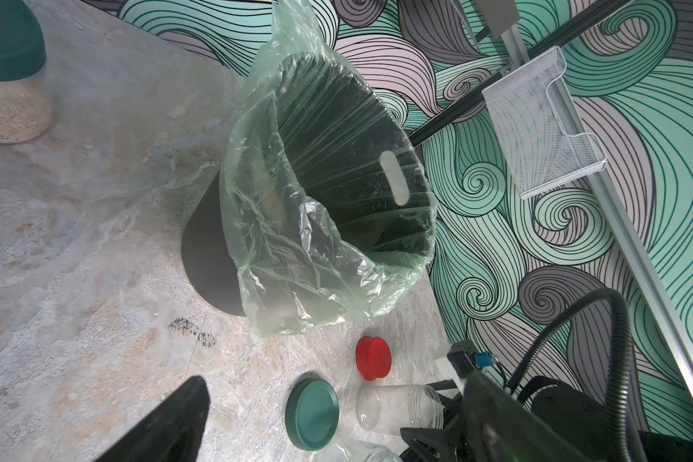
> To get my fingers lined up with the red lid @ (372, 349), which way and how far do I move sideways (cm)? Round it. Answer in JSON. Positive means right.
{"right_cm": 7}
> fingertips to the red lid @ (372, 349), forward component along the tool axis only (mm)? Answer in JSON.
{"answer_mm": 266}
